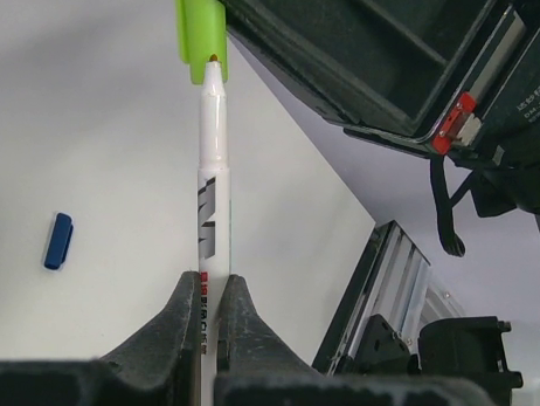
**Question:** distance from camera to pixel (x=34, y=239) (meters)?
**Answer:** About 0.310 meters from the camera.

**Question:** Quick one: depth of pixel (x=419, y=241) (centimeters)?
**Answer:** Roughly 71.5 centimeters from the viewpoint.

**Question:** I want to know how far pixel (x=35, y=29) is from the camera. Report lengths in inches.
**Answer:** The depth is 15.6 inches.

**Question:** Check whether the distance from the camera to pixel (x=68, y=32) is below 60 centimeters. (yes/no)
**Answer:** yes

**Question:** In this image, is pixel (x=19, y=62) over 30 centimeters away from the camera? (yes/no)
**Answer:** yes

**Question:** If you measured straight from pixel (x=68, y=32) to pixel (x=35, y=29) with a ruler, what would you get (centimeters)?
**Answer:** The distance is about 3.3 centimeters.

